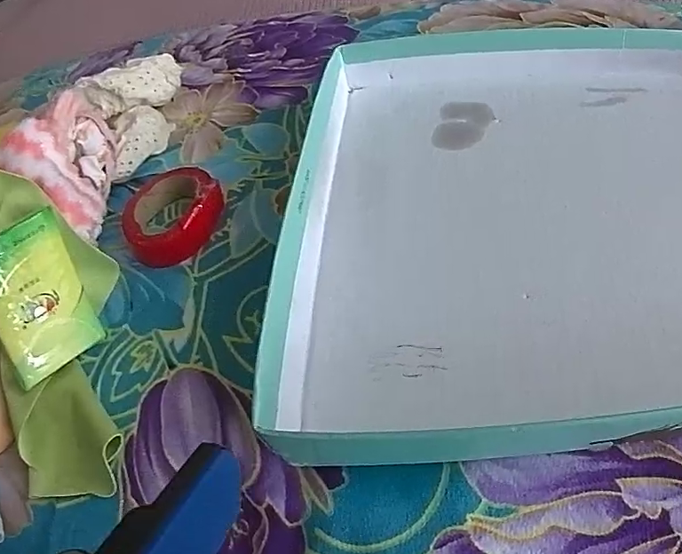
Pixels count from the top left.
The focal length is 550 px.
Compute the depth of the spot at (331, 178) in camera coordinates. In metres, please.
0.265 metres.
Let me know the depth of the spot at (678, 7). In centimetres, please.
33.8 centimetres.
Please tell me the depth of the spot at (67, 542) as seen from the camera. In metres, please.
0.177 metres.
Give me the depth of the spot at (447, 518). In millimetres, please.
155 millimetres.
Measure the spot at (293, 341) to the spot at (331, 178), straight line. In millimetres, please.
96 millimetres.
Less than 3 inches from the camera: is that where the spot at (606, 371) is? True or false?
False.
